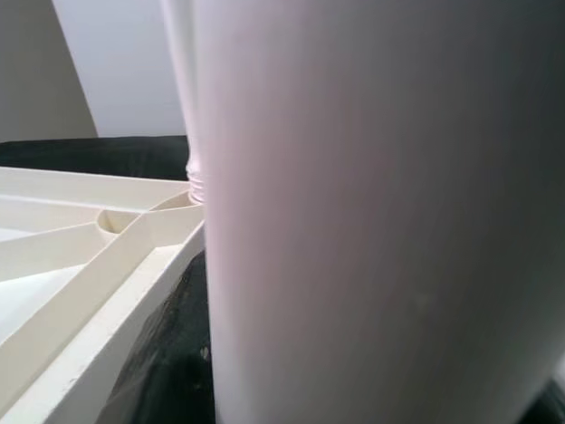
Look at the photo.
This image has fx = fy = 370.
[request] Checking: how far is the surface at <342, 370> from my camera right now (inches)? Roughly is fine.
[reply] 3
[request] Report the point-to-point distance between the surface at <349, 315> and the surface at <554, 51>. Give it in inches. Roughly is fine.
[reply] 2
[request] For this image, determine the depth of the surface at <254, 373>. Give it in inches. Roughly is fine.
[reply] 3
